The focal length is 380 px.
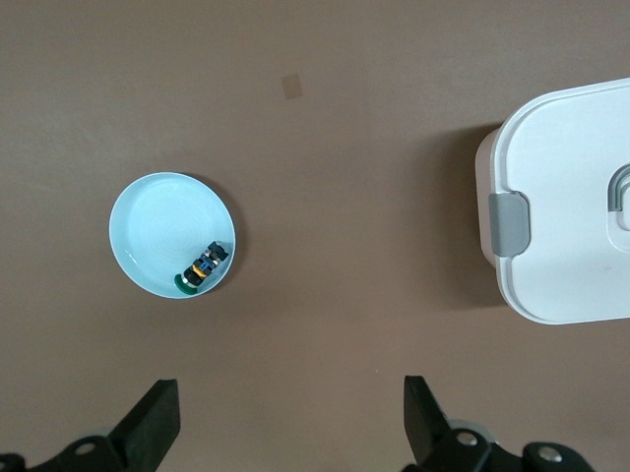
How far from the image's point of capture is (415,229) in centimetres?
54.3

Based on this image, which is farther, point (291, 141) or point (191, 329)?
point (191, 329)

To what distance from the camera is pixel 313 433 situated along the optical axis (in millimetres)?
624

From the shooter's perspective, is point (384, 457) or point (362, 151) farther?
point (384, 457)

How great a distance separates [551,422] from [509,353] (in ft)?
0.460

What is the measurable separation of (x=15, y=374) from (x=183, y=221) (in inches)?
16.05

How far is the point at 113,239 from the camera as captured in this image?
0.560 m

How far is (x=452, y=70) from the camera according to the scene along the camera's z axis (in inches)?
19.51

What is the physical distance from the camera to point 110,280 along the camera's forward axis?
58.9 cm

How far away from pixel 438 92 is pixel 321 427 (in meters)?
0.538

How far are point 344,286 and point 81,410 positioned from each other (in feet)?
1.638

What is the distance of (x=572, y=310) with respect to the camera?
15.59 inches

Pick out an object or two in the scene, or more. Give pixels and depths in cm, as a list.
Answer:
- blue plate (157, 221): 56.1 cm

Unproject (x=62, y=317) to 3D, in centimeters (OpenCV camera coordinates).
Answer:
(-41.0, 12.4, 60.7)

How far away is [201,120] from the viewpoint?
52.8 cm

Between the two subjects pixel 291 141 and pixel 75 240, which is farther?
pixel 75 240

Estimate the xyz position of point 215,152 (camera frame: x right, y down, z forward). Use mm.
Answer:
(-145, -123, 537)

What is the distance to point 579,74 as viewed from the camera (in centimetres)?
48.7
